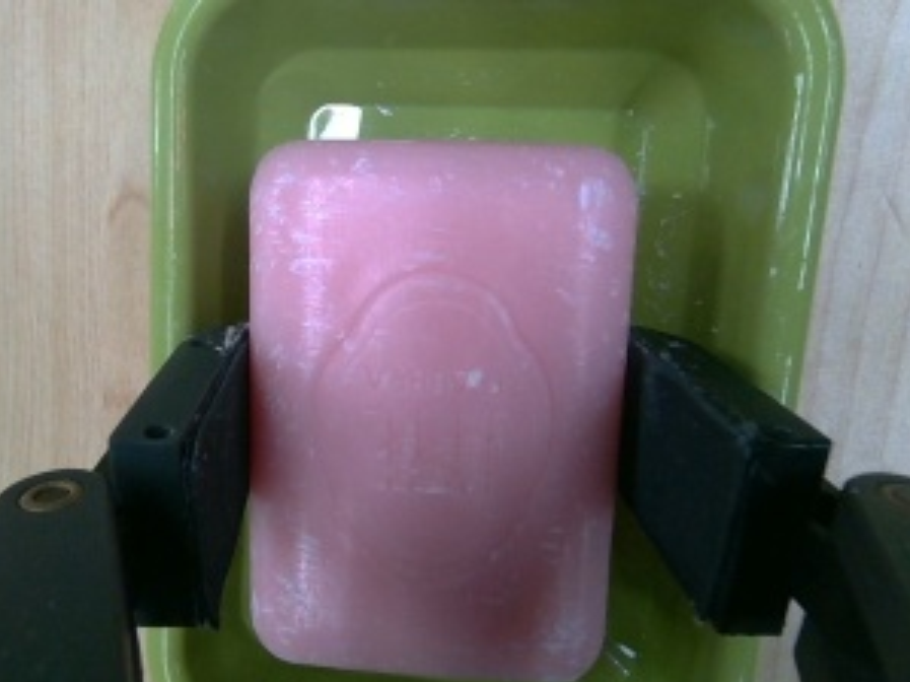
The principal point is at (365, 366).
I need the 3D location of the pink soap bar in the camera's coordinate frame (x right, y down, z forward). What is it in m?
[0.009, -0.013, 0.073]

